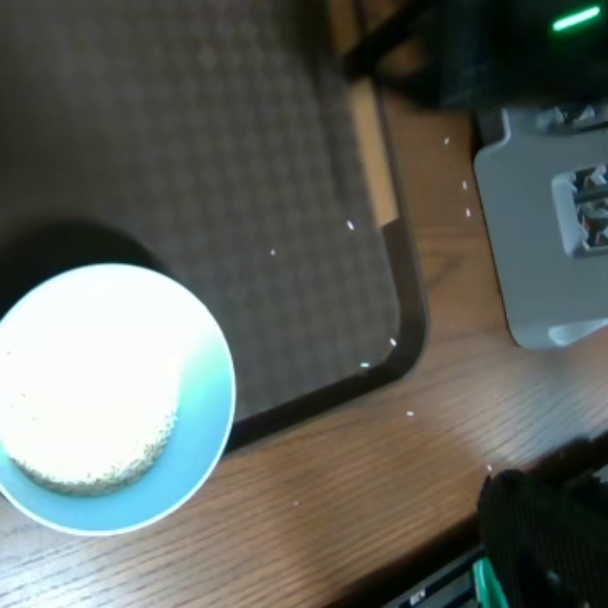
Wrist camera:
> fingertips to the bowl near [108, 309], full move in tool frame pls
0.058 meters left, then 0.049 meters down, then 0.170 meters forward.
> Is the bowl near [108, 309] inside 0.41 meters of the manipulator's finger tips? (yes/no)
Yes.
